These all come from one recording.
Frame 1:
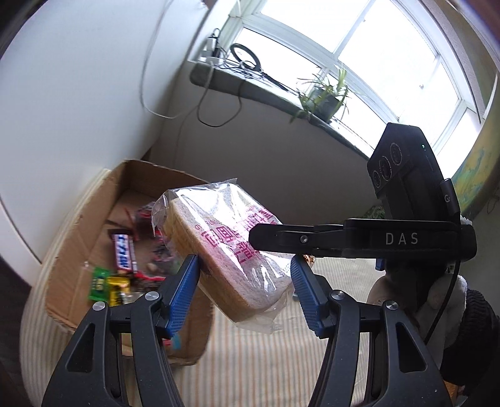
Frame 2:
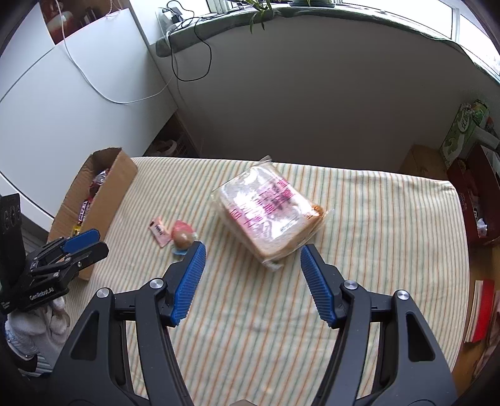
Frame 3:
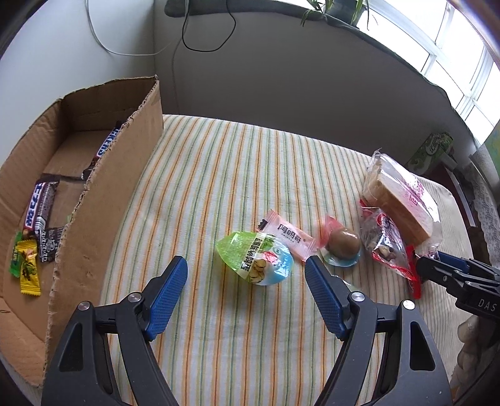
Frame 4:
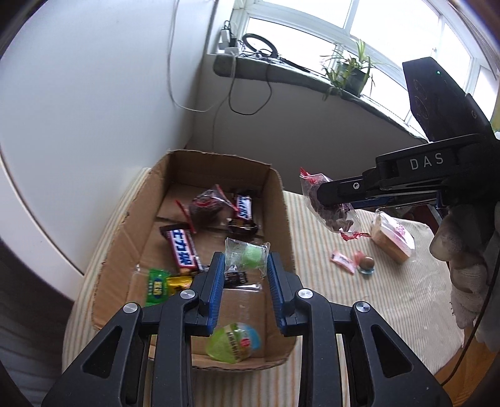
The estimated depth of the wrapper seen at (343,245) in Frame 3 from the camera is 132 millimetres.
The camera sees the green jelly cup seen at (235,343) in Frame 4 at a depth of 139 millimetres.
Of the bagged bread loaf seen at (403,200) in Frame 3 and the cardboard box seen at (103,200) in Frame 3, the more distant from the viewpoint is the bagged bread loaf.
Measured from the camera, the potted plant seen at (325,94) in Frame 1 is 518 millimetres away.
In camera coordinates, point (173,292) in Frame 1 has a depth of 76 millimetres.
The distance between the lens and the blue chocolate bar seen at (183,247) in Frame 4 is 198 millimetres.
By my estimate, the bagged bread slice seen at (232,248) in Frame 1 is 117 millimetres from the camera.
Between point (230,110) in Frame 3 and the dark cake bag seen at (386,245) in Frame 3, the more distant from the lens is point (230,110) in Frame 3.
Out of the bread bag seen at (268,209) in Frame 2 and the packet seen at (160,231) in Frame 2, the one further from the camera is the packet.
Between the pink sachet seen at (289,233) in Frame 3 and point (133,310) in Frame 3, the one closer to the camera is point (133,310) in Frame 3.
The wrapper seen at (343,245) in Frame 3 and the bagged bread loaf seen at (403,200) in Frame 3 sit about 87 millimetres from each other.
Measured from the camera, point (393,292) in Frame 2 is 149 millimetres away.
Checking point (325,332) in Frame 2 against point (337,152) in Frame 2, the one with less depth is point (325,332) in Frame 2.
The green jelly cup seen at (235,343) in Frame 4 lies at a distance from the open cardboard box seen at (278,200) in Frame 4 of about 171 millimetres.
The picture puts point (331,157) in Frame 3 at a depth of 202 millimetres.
